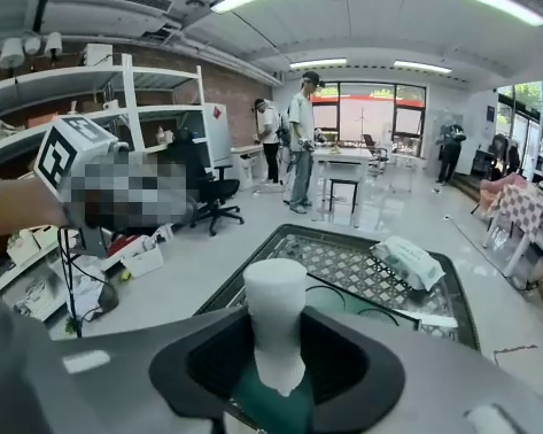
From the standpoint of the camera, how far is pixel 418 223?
5.989 ft

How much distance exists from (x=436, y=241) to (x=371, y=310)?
6.687 ft

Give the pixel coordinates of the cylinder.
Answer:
(276, 324)

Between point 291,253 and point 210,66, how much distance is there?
3877 millimetres

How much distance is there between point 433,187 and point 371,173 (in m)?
1.499

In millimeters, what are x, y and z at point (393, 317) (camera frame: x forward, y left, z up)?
(234, -209, -173)

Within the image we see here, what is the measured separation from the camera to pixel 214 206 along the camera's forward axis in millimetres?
2057

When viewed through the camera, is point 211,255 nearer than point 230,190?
Yes

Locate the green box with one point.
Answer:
(271, 413)

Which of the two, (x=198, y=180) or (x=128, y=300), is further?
(x=198, y=180)

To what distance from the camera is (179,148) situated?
1.742 meters

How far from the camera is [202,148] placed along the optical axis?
2.255 meters

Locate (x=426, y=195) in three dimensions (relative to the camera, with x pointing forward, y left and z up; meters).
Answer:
(2.567, -2.884, 0.421)

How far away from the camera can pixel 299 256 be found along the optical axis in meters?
0.519

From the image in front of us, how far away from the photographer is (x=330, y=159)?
5.325ft

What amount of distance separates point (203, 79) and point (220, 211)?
2.558m

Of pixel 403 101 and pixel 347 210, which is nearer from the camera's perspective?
pixel 347 210

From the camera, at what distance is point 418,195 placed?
8.496 ft

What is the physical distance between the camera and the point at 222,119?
2418mm
